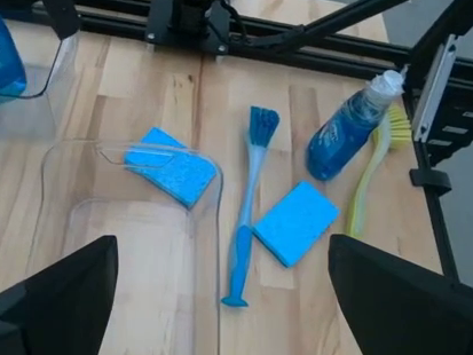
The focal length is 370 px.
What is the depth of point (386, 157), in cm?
53.7
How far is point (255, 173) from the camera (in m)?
0.466
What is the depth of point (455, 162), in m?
1.668
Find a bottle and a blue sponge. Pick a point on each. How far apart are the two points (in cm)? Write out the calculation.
Bottle: pixel (339, 140), depth: about 44.1 cm
Blue sponge: pixel (302, 214), depth: about 45.8 cm
Gap across the image: about 9.8 cm
Depth gap = 45.8 - 44.1 = 1.7 cm
Straight-line distance = sqrt(gap across the image^2 + depth gap^2) = sqrt(9.8^2 + 1.7^2) = 9.9 cm
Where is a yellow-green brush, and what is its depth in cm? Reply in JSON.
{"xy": [392, 133], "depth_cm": 52.7}
